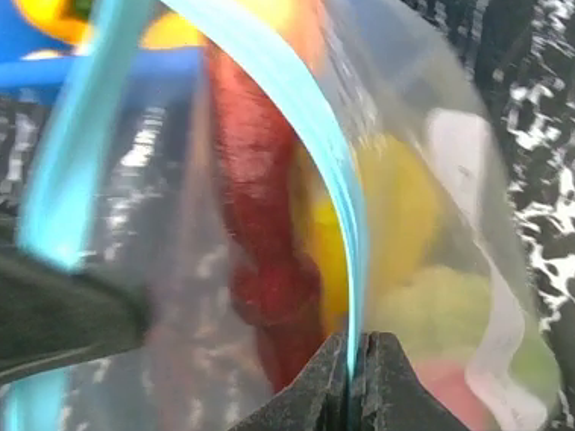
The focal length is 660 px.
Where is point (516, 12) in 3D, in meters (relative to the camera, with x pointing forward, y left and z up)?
(0.406, -0.144, 0.127)

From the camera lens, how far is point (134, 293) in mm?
169

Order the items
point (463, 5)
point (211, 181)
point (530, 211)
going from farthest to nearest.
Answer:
point (463, 5), point (530, 211), point (211, 181)

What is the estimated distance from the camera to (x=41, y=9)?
1.858ft

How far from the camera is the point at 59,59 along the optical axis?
434mm

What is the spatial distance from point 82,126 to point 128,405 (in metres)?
0.08

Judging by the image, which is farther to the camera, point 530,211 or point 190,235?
point 530,211

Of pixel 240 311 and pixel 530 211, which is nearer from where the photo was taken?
pixel 240 311

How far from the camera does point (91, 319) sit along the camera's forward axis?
166 millimetres

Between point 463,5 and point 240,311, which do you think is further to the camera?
point 463,5

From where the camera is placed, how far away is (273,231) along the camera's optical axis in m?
0.17

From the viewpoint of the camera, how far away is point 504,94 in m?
0.40

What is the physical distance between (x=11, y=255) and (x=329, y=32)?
88 millimetres

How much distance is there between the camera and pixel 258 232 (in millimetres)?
166

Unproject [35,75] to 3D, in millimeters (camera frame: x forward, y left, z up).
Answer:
(446, 153, 86)

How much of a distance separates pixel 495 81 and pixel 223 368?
11.64 inches

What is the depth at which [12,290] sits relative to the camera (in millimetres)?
162

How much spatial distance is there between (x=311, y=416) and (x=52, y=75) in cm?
39.0

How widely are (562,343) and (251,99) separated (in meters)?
0.27

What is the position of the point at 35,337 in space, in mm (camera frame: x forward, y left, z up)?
(168, 60, -30)

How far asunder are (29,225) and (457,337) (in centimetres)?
10.7

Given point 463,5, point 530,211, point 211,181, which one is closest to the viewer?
point 211,181

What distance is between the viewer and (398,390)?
0.10 metres
